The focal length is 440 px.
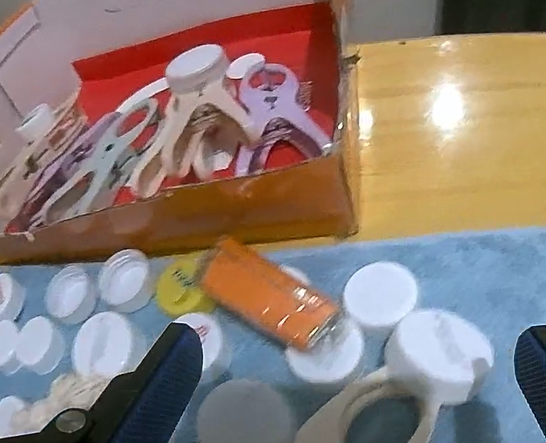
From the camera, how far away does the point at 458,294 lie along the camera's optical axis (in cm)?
17.2

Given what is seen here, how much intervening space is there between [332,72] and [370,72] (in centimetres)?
2.8

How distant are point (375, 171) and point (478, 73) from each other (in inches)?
4.50

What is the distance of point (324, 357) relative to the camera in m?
0.16

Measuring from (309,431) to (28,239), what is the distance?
0.18 metres

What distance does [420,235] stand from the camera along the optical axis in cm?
20.3

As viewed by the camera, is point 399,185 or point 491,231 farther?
point 399,185

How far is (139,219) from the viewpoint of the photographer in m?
0.20

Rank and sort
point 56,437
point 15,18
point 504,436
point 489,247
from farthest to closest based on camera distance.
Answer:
1. point 15,18
2. point 489,247
3. point 504,436
4. point 56,437

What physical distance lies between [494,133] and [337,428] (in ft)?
0.61

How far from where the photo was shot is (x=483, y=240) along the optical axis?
0.602ft

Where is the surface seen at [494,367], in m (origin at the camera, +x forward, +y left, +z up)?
(0.148, -0.083, -0.058)

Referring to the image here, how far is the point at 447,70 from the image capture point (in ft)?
0.90

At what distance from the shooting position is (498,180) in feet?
0.68

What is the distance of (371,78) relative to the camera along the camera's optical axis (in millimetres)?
291

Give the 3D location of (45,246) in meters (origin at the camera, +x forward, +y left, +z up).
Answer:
(0.230, 0.132, -0.015)

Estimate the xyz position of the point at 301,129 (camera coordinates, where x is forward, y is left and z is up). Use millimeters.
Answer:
(226, -14, 48)

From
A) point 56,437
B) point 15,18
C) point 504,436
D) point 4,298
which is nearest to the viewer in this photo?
point 56,437

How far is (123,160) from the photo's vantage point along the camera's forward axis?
0.896ft

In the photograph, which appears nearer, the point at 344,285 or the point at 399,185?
the point at 344,285

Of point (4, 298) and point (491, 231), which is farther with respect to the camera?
point (4, 298)

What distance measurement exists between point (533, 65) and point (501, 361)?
0.715ft

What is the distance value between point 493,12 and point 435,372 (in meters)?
0.79
